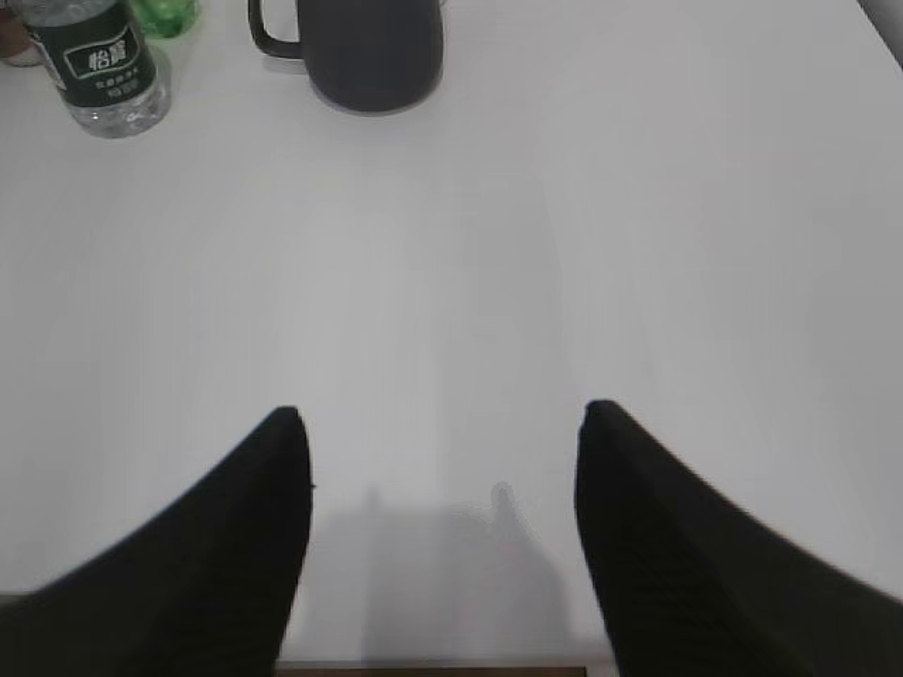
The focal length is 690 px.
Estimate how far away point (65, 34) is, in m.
0.37
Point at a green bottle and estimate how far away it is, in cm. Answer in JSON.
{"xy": [161, 20], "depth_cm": 47.2}
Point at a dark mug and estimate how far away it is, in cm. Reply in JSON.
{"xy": [371, 52], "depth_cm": 39.1}
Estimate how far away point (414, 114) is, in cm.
42.7
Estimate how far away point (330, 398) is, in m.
0.32
